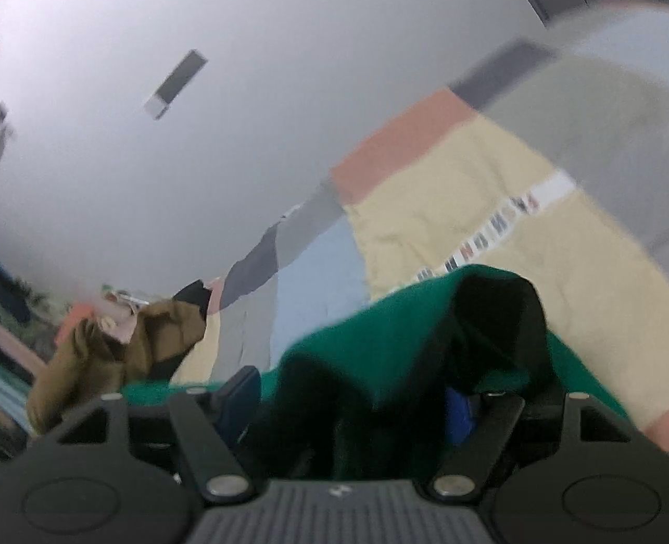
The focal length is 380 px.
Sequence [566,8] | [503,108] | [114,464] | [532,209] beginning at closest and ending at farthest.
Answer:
[114,464] → [532,209] → [503,108] → [566,8]

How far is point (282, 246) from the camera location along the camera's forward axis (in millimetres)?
654

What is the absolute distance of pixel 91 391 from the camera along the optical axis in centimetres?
56.9

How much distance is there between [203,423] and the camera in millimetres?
75

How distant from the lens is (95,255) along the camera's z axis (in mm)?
1747

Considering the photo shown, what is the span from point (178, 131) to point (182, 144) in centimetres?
6.1

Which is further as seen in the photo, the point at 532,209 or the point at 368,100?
the point at 368,100

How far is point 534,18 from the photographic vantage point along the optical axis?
1.264 metres

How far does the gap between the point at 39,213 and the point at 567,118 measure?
2.202 meters

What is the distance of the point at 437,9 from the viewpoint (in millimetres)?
1278

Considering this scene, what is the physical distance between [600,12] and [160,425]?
0.683 meters

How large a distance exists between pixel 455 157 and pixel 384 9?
125.9cm

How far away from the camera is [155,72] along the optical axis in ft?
4.412

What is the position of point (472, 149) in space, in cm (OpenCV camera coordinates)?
(15.7, -14.1, 40.7)

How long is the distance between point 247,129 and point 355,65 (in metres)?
0.521

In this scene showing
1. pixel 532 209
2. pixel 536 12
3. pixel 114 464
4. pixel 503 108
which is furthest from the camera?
pixel 536 12

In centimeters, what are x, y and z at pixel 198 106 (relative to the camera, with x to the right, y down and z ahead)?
(-57.2, -69.4, 144.8)

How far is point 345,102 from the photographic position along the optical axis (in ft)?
4.900

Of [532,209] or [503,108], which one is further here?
[503,108]

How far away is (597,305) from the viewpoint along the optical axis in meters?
0.194

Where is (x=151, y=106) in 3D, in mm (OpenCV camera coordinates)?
(-783, -710, 1418)

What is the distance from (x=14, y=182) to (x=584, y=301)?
2297 mm

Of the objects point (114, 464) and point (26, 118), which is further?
point (26, 118)
